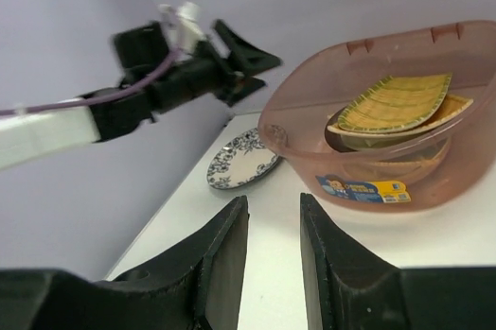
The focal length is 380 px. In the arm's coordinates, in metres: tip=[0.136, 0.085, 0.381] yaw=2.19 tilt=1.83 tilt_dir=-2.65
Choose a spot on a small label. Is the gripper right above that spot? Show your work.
Small label: at (375, 187)
Where the gripper would land: below the picture
Error right in the picture ≈ 0.013 m
Error up in the picture ≈ 0.306 m
Picture right, in the arm's axes = (cos(yaw), sin(yaw)) = (cos(2.19), sin(2.19)) = (-0.580, 0.814)
Picture up, in the arm's axes = (-sin(yaw), cos(yaw)) = (-0.814, -0.580)
Move = error right * picture right + error up * picture up = 0.013 * (-0.580, 0.814) + 0.306 * (-0.814, -0.580) = (-0.257, -0.167) m
New position = tip + move = (0.136, 0.085) + (-0.257, -0.167) = (-0.121, -0.082) m
Length of the move = sqrt((-0.257)^2 + (-0.167)^2) = 0.306 m
Lined up (within 0.02 m)? 0.306 >= 0.02, so no
